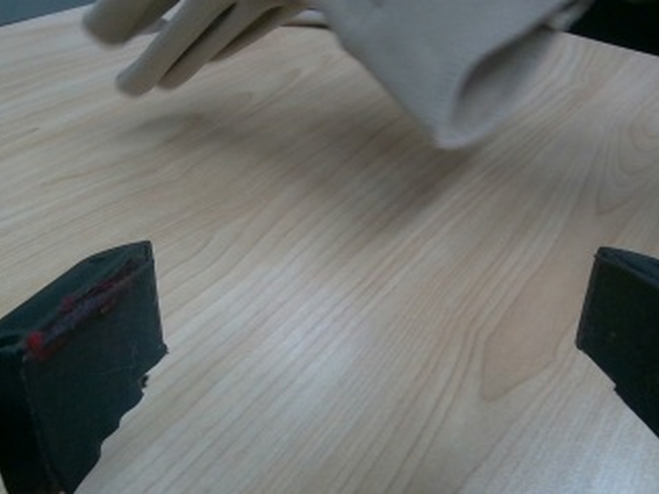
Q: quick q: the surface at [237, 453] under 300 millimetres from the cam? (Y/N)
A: Y
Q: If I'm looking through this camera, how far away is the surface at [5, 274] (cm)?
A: 18.5 centimetres
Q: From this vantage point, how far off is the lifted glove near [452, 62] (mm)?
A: 165 millimetres
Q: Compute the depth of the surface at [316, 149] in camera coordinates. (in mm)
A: 257 millimetres
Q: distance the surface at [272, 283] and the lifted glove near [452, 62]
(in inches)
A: 4.3 inches
